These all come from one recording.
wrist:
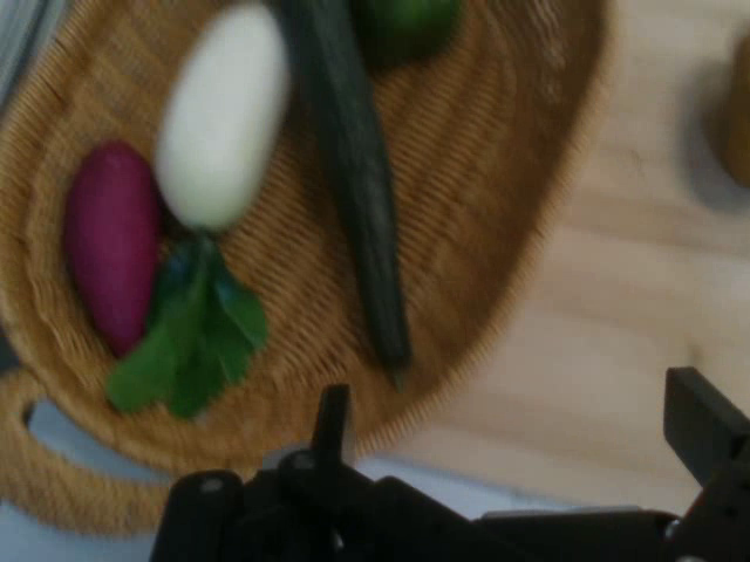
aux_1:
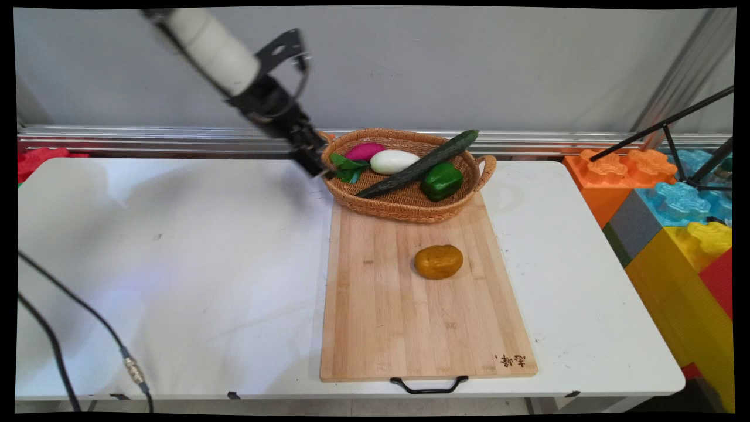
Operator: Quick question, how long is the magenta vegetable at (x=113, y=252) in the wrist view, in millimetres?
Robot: 111 millimeters
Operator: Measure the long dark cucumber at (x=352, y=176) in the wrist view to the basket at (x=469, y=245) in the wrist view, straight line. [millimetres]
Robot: 76 millimeters
